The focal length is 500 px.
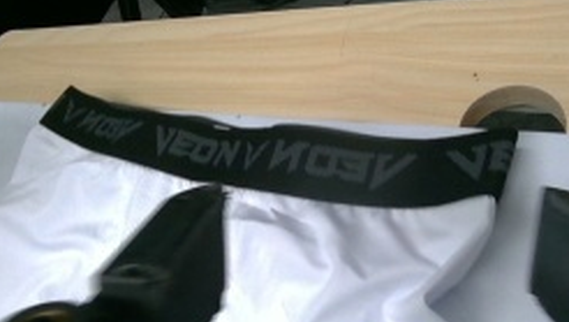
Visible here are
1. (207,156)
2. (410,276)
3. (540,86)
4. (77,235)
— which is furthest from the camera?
(77,235)

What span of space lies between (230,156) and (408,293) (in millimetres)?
119

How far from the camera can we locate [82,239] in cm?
32.1

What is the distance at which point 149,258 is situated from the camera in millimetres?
72

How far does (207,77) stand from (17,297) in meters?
0.19

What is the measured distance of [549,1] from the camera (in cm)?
26.4

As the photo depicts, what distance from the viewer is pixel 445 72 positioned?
10.76 inches

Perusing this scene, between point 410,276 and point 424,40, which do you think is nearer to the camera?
point 410,276

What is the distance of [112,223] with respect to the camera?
0.31 metres

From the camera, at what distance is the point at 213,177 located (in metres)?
0.27

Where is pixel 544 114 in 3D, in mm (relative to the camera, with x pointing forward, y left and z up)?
(241, -130, 23)

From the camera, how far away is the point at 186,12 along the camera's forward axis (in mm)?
1482

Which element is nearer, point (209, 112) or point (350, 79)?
point (350, 79)

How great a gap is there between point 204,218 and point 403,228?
14.6 cm

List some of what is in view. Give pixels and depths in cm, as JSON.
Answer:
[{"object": "black waistband", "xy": [274, 151], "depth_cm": 25.3}, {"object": "wooden tabletop", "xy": [419, 42], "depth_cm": 29.3}]

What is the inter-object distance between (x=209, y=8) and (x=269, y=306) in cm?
138.6

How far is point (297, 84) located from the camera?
12.75 inches

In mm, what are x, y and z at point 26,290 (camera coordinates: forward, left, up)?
(323, 159, -81)
